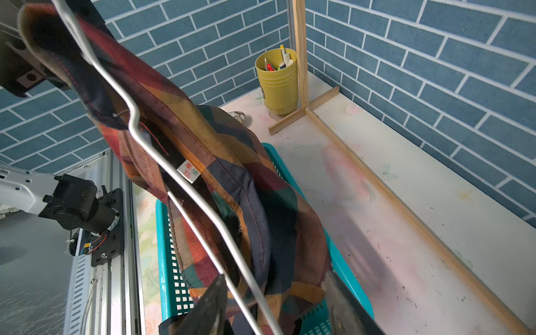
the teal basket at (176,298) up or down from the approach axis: down
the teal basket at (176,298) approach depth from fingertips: 12 centimeters
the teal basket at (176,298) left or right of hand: left
